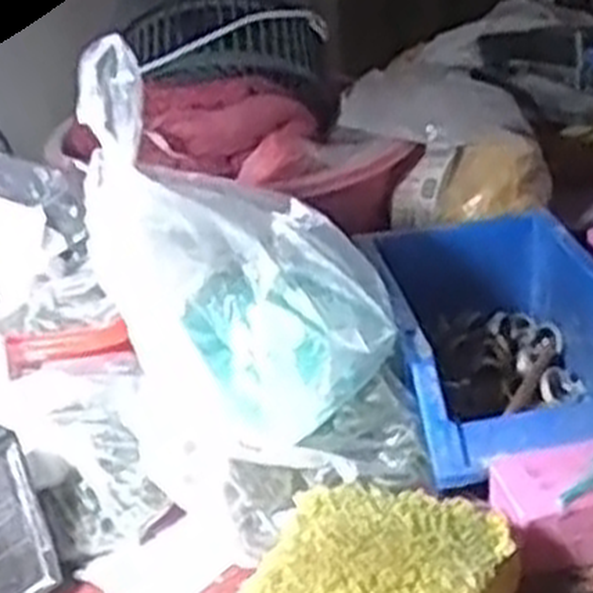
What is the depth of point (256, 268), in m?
0.460
